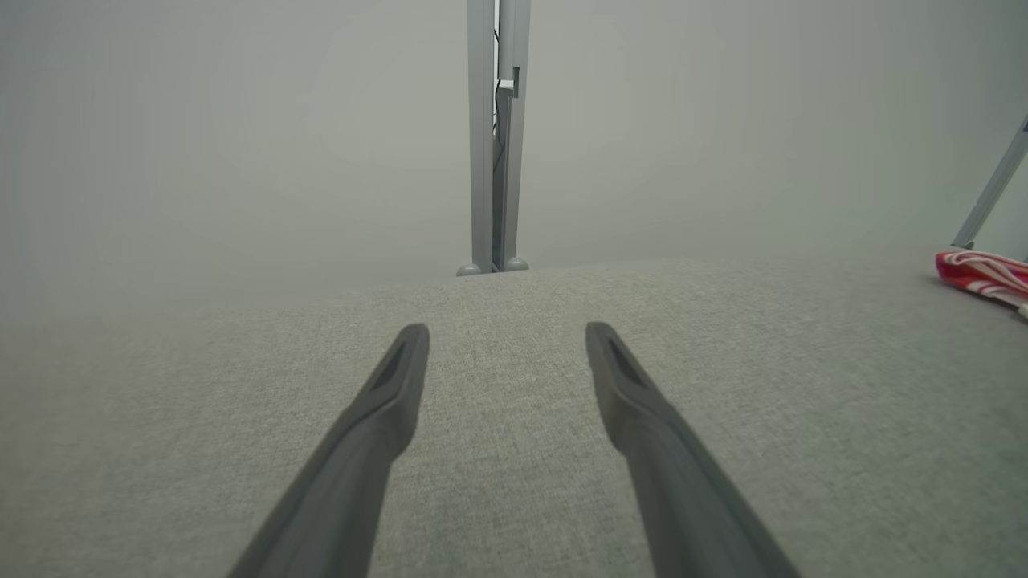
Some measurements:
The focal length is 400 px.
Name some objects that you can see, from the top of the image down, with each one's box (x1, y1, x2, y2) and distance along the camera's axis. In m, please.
1. grey metal post: [458, 0, 494, 275]; 0.488 m
2. grey metal post: [497, 0, 531, 271]; 0.541 m

